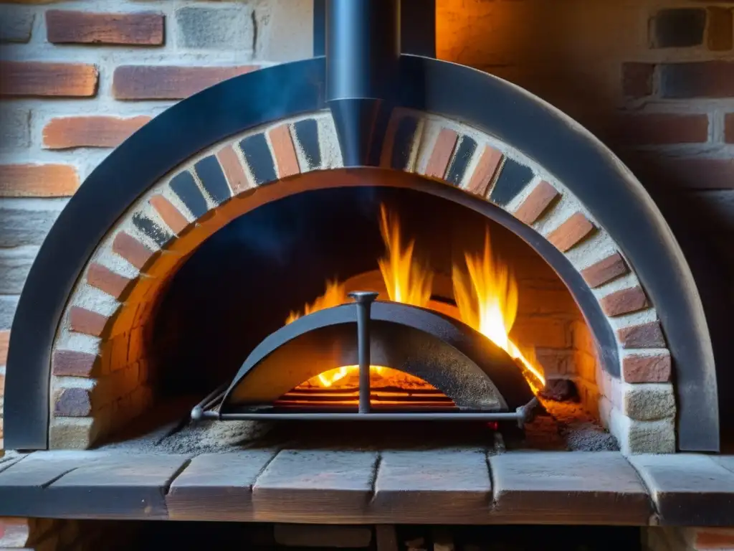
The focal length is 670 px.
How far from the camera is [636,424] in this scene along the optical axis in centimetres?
150

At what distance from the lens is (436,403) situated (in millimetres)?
1691

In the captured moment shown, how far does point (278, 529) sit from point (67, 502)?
0.54 m

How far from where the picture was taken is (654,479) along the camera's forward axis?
1340 millimetres

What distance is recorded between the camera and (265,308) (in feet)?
7.25

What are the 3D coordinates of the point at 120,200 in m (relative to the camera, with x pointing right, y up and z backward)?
(-0.59, 0.18, -1.60)

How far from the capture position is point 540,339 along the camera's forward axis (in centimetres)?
209

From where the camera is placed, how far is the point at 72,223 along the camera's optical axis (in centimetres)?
160

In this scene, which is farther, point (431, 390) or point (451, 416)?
point (431, 390)

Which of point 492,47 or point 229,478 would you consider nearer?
point 229,478

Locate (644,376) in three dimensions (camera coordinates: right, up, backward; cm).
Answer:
(62, -23, -150)

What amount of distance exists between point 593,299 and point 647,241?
176mm

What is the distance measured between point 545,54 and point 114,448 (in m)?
1.47

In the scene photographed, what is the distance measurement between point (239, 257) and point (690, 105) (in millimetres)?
1390

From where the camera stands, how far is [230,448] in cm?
159

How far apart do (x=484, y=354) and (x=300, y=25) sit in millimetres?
952

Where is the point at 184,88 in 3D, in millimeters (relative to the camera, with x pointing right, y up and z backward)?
(-462, 472, -1692)

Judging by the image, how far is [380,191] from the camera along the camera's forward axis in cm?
217

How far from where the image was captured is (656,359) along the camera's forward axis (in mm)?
1497

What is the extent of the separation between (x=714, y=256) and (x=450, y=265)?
766mm
